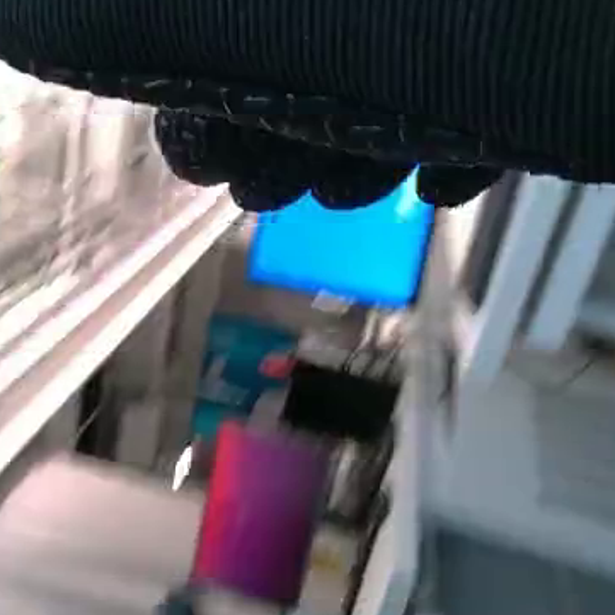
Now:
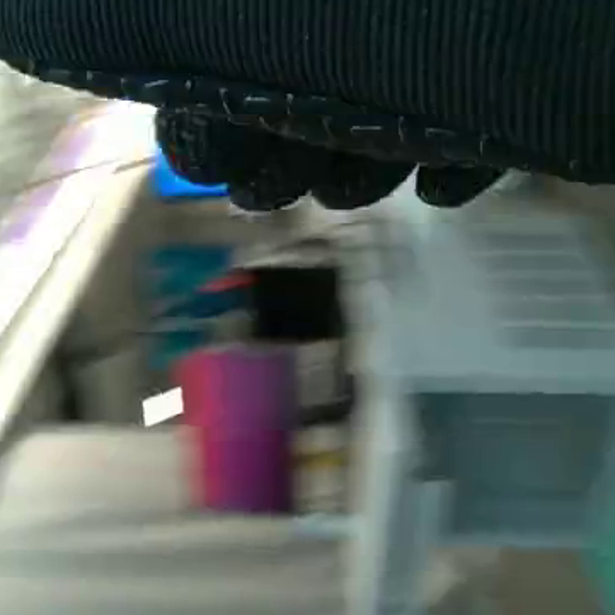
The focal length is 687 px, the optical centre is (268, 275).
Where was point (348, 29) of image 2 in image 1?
on the gripper
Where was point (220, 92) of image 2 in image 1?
on the gripper
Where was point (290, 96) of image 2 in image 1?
on the gripper
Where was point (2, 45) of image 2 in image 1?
on the gripper
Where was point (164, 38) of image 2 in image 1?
on the gripper
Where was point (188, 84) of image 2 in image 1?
on the gripper
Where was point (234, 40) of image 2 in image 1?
on the gripper
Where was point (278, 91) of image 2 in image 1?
on the gripper
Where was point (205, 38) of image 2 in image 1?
on the gripper
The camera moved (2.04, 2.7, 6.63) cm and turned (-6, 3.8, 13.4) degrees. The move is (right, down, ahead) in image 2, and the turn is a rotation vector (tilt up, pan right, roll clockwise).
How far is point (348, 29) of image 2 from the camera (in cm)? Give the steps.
In image 1: it moves with the camera, so can't triangulate
Estimated depth: about 6.2 cm
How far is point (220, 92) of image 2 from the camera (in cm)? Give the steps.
In image 1: it moves with the camera, so can't triangulate
Estimated depth: about 7.0 cm
